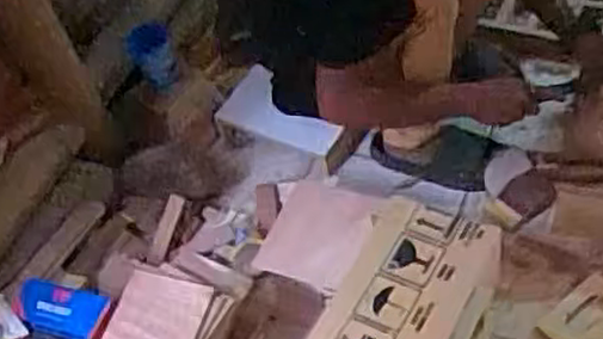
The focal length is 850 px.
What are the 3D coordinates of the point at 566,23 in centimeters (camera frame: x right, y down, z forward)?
(55.8, -30.9, 177.7)

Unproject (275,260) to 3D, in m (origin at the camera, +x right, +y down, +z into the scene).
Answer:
(-0.042, 0.149, 1.393)

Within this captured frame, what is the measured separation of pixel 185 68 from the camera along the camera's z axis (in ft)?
5.277

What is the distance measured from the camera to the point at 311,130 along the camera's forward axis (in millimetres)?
1530

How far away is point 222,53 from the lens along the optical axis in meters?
1.595

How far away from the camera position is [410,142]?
60.88 inches

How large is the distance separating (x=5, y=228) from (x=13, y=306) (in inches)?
9.21

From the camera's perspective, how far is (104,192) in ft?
4.989

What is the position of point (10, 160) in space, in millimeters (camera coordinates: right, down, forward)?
(-471, -12, 1455)

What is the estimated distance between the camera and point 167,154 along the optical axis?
1581mm

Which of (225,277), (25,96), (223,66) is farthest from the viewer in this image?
(223,66)

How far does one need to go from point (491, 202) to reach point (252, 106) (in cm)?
46.8

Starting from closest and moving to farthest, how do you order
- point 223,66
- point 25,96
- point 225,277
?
1. point 225,277
2. point 25,96
3. point 223,66

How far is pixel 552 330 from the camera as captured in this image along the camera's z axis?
52.14 inches

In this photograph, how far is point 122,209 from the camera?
1.514 meters

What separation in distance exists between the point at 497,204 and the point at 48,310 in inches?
29.58

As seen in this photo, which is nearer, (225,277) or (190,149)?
(225,277)

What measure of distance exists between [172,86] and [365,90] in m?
0.443

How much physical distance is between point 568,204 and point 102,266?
78.9cm

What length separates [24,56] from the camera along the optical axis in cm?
143.1

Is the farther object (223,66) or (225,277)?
(223,66)

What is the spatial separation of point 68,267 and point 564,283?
82.3 centimetres

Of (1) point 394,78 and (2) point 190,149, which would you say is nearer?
(1) point 394,78
